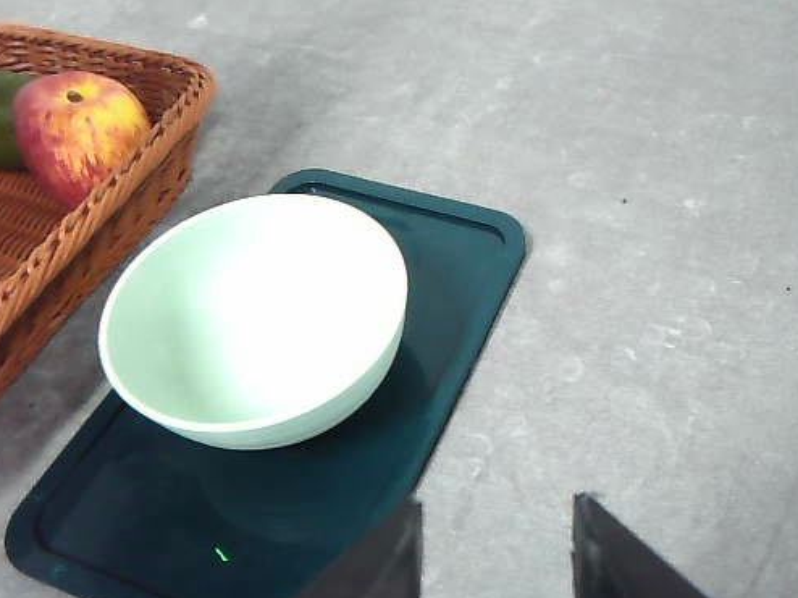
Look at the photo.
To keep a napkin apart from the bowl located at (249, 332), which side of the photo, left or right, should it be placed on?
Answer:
right
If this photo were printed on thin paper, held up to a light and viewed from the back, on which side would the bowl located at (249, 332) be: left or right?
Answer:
right
